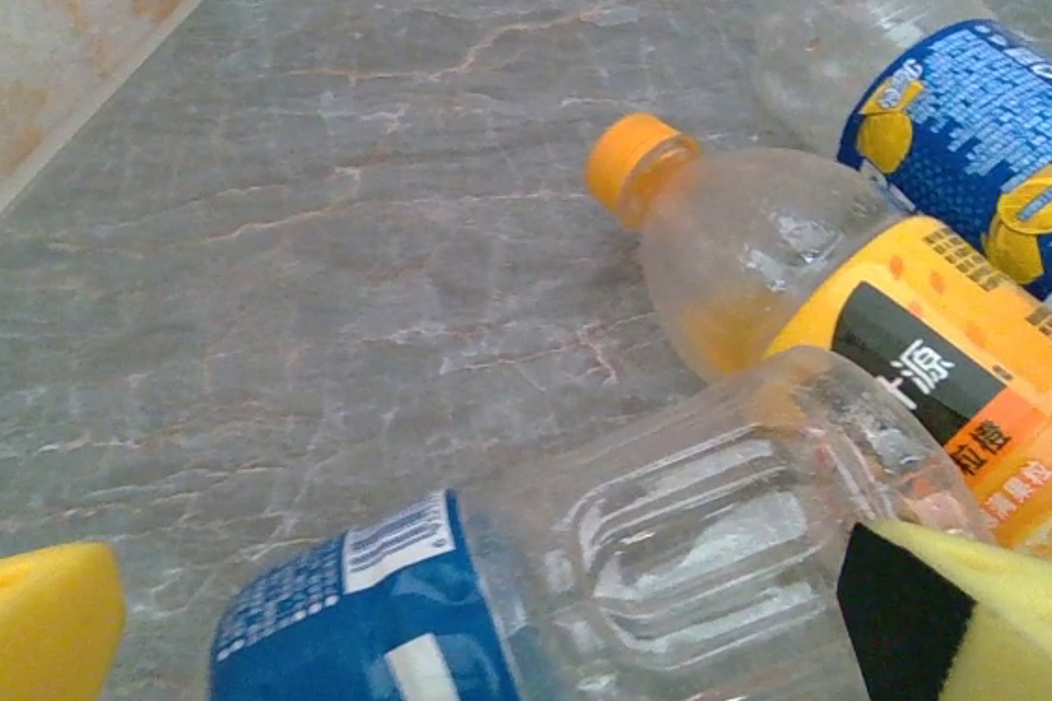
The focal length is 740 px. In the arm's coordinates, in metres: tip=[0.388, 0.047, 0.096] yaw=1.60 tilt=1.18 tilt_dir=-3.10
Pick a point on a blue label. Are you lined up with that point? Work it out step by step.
Blue label: pixel (370, 632)
Spot straight below the gripper: (483, 613)
Gap right in the picture ~ -0.017 m
Gap up in the picture ~ -0.003 m
Picture right, in the arm's axes = (cos(yaw), sin(yaw)) = (cos(1.60), sin(1.60)) = (-0.029, 1.000)
Picture up, in the arm's axes = (-sin(yaw), cos(yaw)) = (-1.000, -0.029)
Move = gap right * picture right + gap up * picture up = -0.017 * (-0.029, 1.000) + (-0.003) * (-1.000, -0.029) = (0.003, -0.017) m
New position = tip + move = (0.388, 0.047) + (0.003, -0.017) = (0.391, 0.030) m
Distance to move = sqrt(0.003**2 + (-0.017)**2) = 0.017 m
Lined up (within 0.02 m)? 0.017 < 0.02, so yes
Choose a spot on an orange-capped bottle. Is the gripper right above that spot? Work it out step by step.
Orange-capped bottle: pixel (815, 290)
Spot straight below the gripper: (483, 613)
Gap right in the picture ~ 0.070 m
Gap up in the picture ~ 0.067 m
Picture right, in the arm's axes = (cos(yaw), sin(yaw)) = (cos(1.60), sin(1.60)) = (-0.029, 1.000)
Picture up, in the arm's axes = (-sin(yaw), cos(yaw)) = (-1.000, -0.029)
Move = gap right * picture right + gap up * picture up = 0.070 * (-0.029, 1.000) + 0.067 * (-1.000, -0.029) = (-0.069, 0.068) m
New position = tip + move = (0.388, 0.047) + (-0.069, 0.068) = (0.319, 0.115) m
Distance to move = sqrt((-0.069)**2 + 0.068**2) = 0.097 m
Lined up (within 0.02 m)? 0.097 >= 0.02, so no
